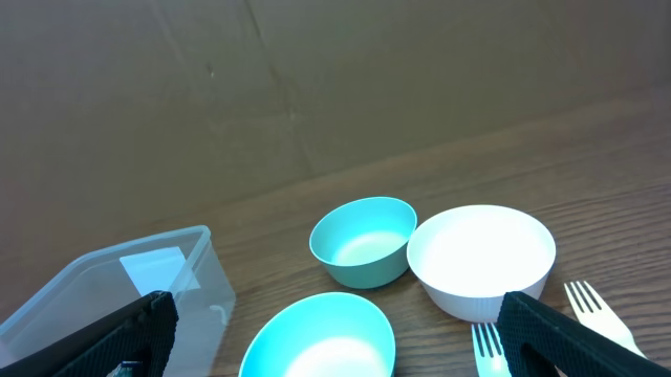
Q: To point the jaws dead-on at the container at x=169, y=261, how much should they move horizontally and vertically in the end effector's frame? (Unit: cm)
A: It's 19.0 cm left and 16.9 cm down in the gripper's frame.
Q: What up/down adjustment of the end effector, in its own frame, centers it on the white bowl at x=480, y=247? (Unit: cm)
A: Move 12.0 cm down.
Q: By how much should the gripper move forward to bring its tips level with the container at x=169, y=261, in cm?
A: 24.7 cm forward.
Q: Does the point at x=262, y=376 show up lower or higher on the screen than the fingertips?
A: The point at x=262, y=376 is lower in the picture.
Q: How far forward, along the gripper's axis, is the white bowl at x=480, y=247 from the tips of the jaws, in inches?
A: It's 8.1 in.
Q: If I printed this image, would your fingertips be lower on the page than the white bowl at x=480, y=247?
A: Yes.
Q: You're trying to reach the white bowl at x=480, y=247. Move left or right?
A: Looks like right.
